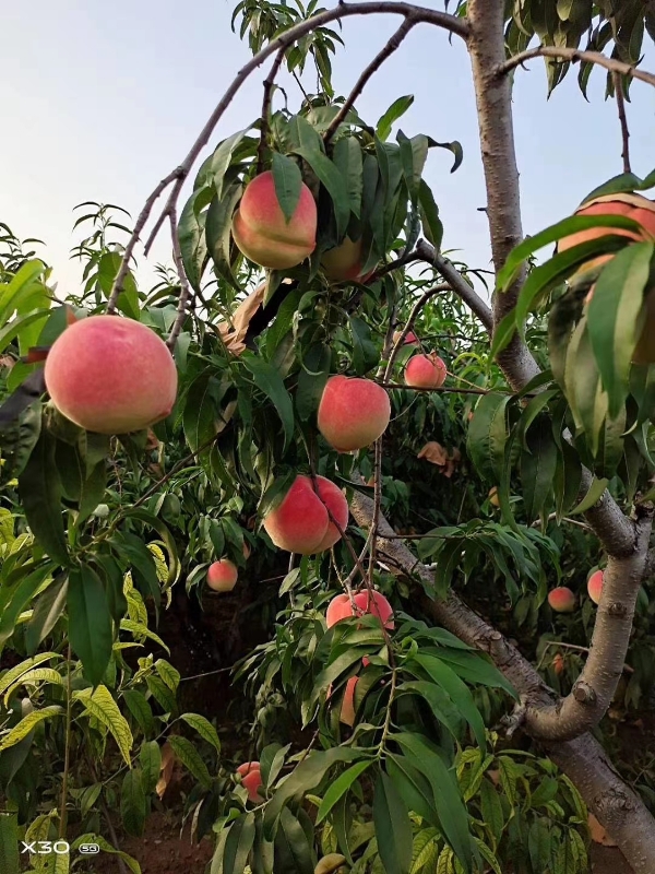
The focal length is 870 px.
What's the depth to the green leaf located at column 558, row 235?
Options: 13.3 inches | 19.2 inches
19.2 inches
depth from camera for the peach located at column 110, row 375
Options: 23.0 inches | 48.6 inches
23.0 inches
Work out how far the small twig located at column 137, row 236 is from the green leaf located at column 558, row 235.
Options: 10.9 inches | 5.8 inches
10.9 inches
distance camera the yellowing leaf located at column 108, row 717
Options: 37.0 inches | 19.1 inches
37.0 inches
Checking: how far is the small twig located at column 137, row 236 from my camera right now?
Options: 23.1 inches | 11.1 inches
23.1 inches
